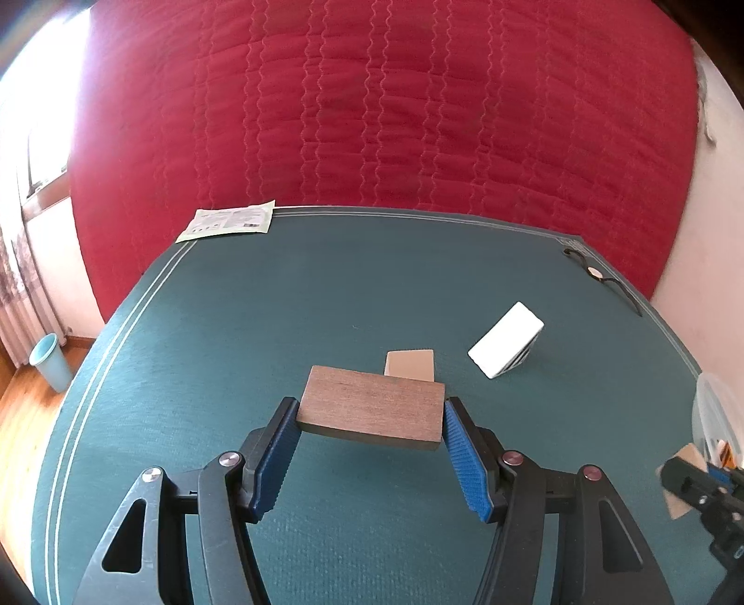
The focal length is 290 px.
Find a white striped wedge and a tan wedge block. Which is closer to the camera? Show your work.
White striped wedge: at (507, 340), depth ≈ 20.1 cm
Tan wedge block: at (410, 364), depth ≈ 17.6 cm
Compare the depths: 17.6 < 20.1
Closer to the camera: tan wedge block
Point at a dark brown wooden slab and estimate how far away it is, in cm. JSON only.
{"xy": [372, 407], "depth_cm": 11.4}
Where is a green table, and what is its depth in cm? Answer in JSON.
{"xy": [279, 289], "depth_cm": 26.2}
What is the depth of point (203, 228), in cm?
35.2
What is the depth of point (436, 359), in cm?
21.2
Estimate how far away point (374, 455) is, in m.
0.153
